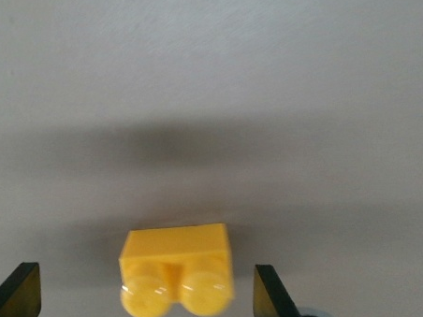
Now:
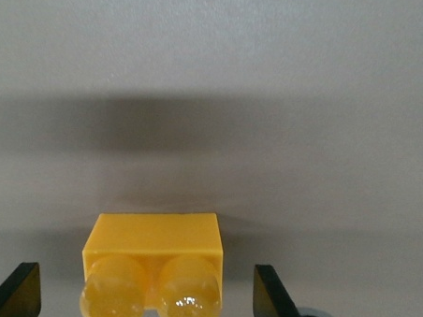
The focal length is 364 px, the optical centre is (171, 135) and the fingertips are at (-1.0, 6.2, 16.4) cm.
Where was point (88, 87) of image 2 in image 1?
[112, 121]
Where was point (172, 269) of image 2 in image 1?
[191, 269]
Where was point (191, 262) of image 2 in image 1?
[206, 262]
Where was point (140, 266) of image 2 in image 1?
[165, 267]
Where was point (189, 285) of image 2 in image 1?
[205, 280]
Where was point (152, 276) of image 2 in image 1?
[175, 275]
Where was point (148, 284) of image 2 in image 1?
[172, 281]
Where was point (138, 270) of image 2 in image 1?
[163, 271]
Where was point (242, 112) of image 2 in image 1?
[246, 134]
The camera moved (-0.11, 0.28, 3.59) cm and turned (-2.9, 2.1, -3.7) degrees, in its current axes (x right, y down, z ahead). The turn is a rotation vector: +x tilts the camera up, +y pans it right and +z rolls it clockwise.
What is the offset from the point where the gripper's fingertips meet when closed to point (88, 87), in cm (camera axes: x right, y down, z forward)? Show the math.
In image 1: (112, 121)
Lens distortion: small
Corrected for the turn = (112, 121) rotated by (2.9, -2.1, 3.7) degrees = (100, 98)
Shift in x = 100 − 88 = 12 px
Pixels from centre = 100 − 171 = -71 px
Depth = (focal length × move right − pixels from centre × move ahead) ÷ shift = (364 × (-0.11) − (-71) × 3.59) ÷ 12 = (-40.04 − (-254.89)) ÷ 12 = 214.85 ÷ 12 = 17.9 cm
Right of the camera = (x − centre x) × depth ÷ focal length = (88 − 171) × 17.9 ÷ 364 = -4.1 cm
Down from the camera = (y − centre y) × depth ÷ focal length = (87 − 135) × 17.9 ÷ 364 = -2.4 cm
Offset = (right, down, depth) − fingertips = (-4.1, -2.4, 17.9) − (-1.0, 6.2, 16.4) = (-3.1, -8.6, 1.5) cm
Is that point where the fingertips would close? no
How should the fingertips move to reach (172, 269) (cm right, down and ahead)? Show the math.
In image 1: (191, 269)
Lens distortion: small
Corrected for the turn = (191, 269) rotated by (2.9, -2.1, 3.7) degrees = (169, 249)
Shift in y = 249 − 269 = -20 px
Pixels from centre = 249 − 135 = 114 px
Depth = (focal length × move down − pixels from centre × move ahead) ÷ shift = (364 × 0.28 − 114 × 3.59) ÷ (-20) = (101.92 − 409.26) ÷ (-20) = -307.34 ÷ (-20) = 15.4 cm
Right of the camera = (x − centre x) × depth ÷ focal length = (172 − 171) × 15.4 ÷ 364 = 0.0 cm
Down from the camera = (y − centre y) × depth ÷ focal length = (269 − 135) × 15.4 ÷ 364 = 5.7 cm
Offset = (right, down, depth) − fingertips = (0.0, 5.7, 15.4) − (-1.0, 6.2, 16.4) = (1.0, -0.5, -1.0) cm
Is that point where the fingertips would close? yes
